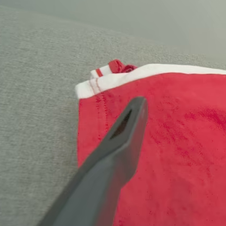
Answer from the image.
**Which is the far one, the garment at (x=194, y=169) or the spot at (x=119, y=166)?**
garment at (x=194, y=169)

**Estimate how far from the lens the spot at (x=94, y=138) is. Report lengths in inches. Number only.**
6.9

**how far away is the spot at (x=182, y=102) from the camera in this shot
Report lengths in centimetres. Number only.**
16.7

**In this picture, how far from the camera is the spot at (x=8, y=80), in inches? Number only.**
9.6

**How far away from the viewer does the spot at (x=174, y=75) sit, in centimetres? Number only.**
18.6

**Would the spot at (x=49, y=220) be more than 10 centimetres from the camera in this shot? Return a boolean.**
false

